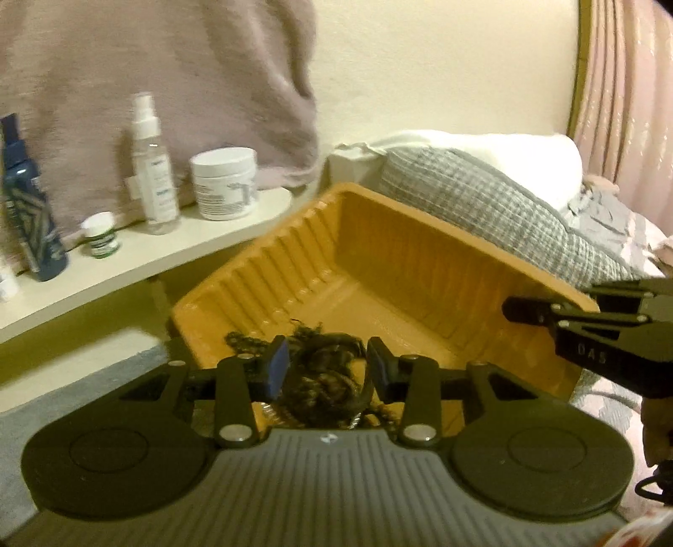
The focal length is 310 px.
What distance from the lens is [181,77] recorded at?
0.764 ft

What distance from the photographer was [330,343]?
0.242 metres

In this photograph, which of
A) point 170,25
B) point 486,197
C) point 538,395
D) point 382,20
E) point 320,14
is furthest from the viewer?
point 382,20

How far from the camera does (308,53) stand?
0.294 metres

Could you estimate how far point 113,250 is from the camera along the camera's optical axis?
0.234m

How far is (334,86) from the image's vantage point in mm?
398

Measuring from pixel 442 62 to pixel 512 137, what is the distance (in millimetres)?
320

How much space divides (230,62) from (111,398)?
1.008ft

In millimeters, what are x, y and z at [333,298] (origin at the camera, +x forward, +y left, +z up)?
(302, -3, -29)

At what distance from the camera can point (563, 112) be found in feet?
4.098

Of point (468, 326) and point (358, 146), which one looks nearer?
point (468, 326)

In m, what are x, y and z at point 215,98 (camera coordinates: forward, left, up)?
(0.267, 0.114, 0.169)

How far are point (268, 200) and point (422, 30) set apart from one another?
1.469 feet

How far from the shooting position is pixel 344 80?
0.402m

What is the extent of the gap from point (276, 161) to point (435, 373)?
31.9 centimetres

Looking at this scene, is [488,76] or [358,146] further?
[488,76]

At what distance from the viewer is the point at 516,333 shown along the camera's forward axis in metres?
0.205
